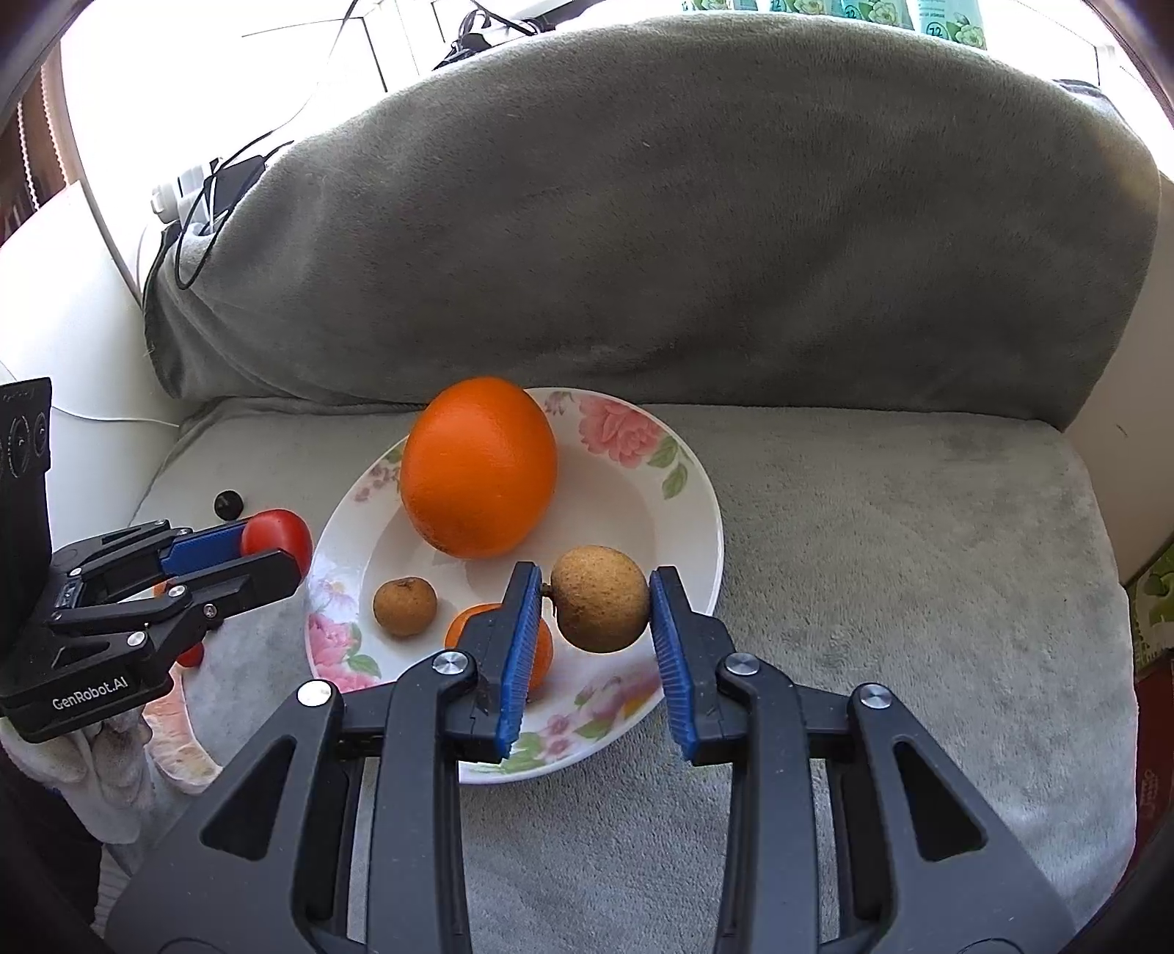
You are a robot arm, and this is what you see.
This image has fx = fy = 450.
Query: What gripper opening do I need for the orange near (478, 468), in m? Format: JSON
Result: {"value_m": 0.064}
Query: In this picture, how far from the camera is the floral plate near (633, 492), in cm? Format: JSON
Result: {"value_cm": 18.9}
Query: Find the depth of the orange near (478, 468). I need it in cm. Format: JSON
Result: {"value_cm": 16.2}
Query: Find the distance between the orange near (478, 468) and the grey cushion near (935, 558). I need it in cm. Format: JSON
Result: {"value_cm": 19.1}
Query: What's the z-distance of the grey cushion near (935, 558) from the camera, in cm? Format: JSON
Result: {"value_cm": 14.7}
